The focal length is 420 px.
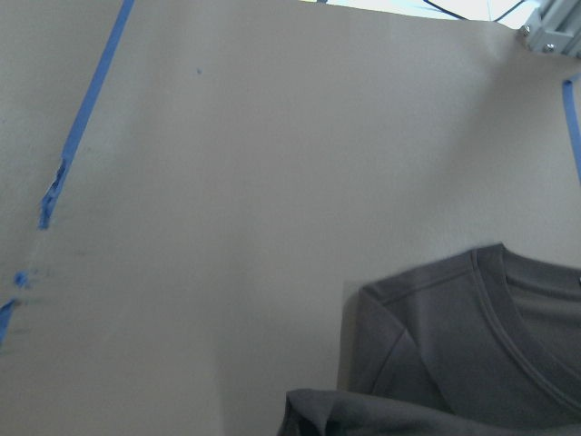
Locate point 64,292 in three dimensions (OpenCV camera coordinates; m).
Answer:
(-0.145, 0.046, 0.270)

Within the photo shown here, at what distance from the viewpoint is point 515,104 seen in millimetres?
363

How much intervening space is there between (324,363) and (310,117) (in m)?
0.190

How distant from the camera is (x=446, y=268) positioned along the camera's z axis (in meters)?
0.294

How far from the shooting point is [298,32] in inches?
14.97

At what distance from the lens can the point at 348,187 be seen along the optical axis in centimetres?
31.7

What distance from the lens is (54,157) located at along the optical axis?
31.0 cm

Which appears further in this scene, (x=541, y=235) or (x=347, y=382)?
(x=541, y=235)

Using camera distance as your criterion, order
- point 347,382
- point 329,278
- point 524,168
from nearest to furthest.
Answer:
point 347,382 < point 329,278 < point 524,168

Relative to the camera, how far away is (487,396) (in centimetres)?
25.8

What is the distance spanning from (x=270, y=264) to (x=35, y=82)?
243 mm

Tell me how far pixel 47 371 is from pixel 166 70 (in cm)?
24.1

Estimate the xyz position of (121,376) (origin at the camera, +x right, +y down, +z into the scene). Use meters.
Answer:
(-0.101, 0.093, 0.252)

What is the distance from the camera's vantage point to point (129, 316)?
0.875 feet

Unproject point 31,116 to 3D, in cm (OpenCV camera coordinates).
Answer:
(-20.0, -8.0, 32.4)

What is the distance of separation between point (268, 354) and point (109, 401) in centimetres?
9.6

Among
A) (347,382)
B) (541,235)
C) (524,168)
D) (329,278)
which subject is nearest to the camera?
(347,382)

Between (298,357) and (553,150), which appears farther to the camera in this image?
(553,150)

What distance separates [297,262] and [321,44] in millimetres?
206

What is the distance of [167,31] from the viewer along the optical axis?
0.369 m

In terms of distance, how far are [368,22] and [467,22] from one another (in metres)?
0.096

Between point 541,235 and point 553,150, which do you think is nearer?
point 541,235

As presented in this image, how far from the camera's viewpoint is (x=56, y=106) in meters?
0.329
